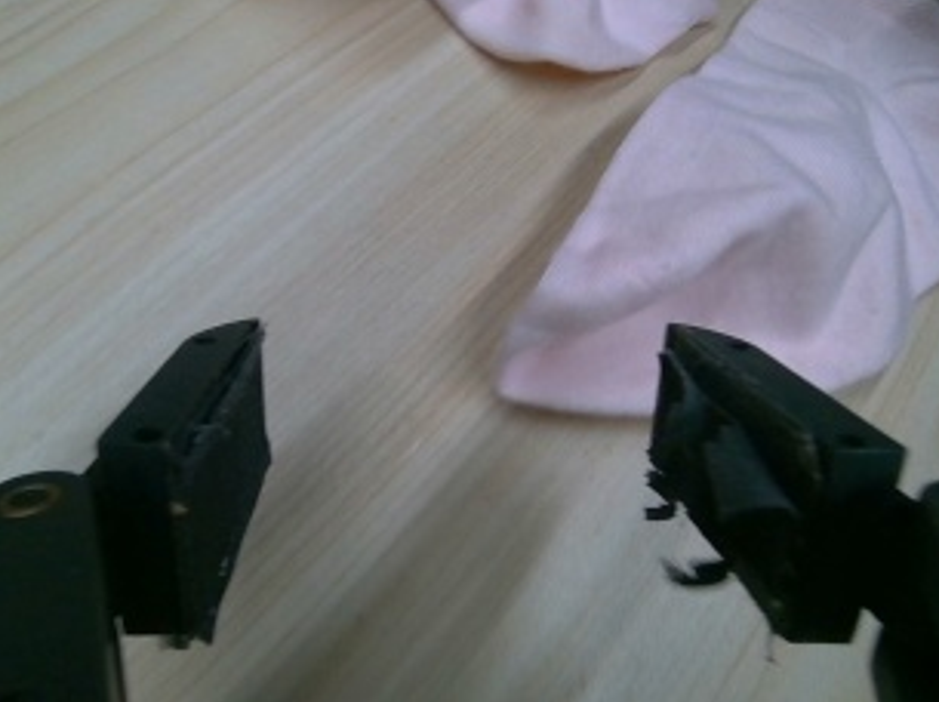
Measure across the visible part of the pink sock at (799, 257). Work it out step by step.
Physical span ~ 7.5 cm
Endpoints: (648, 114), (895, 349)
Span in pixels = sqrt((895 - 648)**2 + (349 - 114)**2) = 341 px
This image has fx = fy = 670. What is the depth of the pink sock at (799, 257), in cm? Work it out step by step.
Depth = focal length * physical span / span in pixels = 670 * 7.5 / 341 = 14.7 cm
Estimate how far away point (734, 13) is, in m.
0.189
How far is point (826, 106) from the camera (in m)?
0.170
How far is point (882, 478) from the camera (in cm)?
6.6
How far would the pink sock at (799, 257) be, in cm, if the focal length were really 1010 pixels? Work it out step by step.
Depth = focal length * physical span / span in pixels = 1010 * 7.5 / 341 = 22.2 cm
